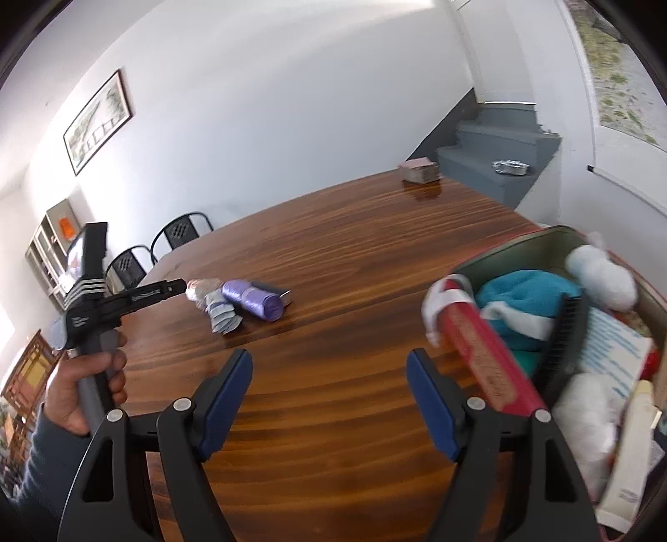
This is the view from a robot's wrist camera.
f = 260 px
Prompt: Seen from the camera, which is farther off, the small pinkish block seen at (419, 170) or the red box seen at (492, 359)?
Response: The small pinkish block is the farther one.

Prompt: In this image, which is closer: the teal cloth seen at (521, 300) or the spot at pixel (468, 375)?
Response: The teal cloth seen at (521, 300) is closest.

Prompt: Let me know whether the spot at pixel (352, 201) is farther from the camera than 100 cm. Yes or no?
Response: no

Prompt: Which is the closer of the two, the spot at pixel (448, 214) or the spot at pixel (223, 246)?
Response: Pretty sure it's the spot at pixel (448, 214).

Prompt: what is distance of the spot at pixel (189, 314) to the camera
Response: Estimated at 39.5 cm.

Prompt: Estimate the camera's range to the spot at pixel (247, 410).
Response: It's about 21.0 cm away.

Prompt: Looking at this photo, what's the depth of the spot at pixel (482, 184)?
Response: Around 113.4 cm.

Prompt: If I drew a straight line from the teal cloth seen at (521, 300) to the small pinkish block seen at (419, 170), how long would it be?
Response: Somewhere around 49.0 cm.

